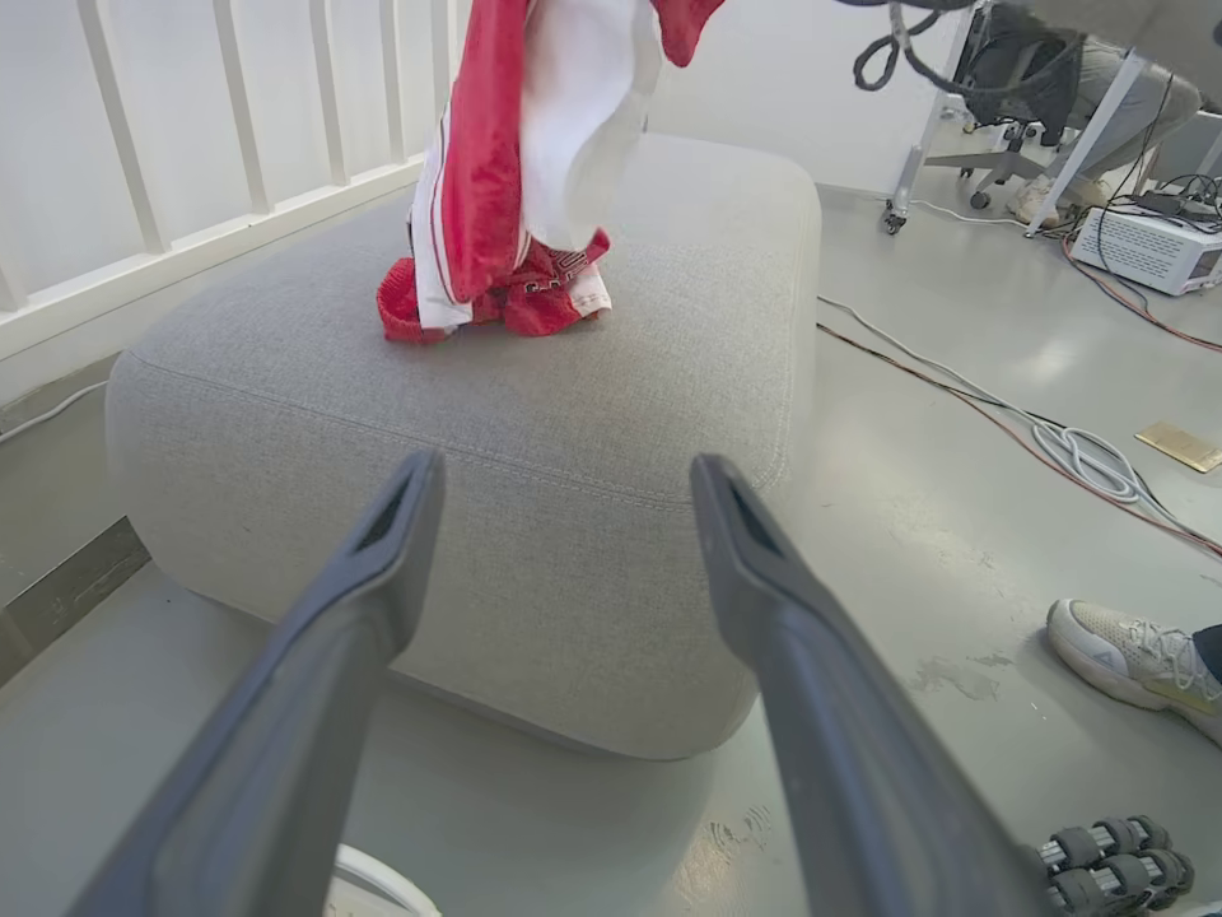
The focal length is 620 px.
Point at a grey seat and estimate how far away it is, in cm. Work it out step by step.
Pixel: (271, 409)
Edge pixels: (139, 342), (794, 474)
Apparent size = sqrt((794 - 139)^2 + (474 - 342)^2) = 668 px
Physical size ≈ 47.9 cm
Distance from the camera = focal length * physical size / apparent size = 620 * 47.9 / 668 = 44.5 cm
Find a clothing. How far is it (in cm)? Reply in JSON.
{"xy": [1132, 122], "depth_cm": 197.9}
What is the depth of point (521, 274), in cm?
43.2
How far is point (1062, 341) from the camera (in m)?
1.470
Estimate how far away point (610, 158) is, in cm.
27.8
